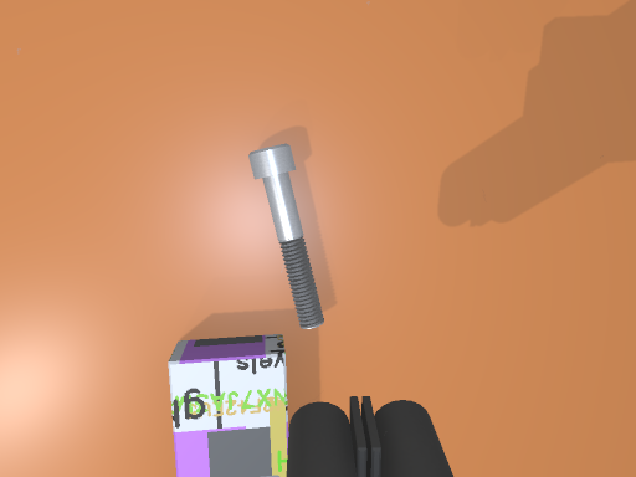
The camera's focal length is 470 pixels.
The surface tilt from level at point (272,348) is 89 deg.
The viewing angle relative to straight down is 10 deg.
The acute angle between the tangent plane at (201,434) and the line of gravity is 90 deg.
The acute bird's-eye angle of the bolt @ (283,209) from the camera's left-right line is 77 deg.
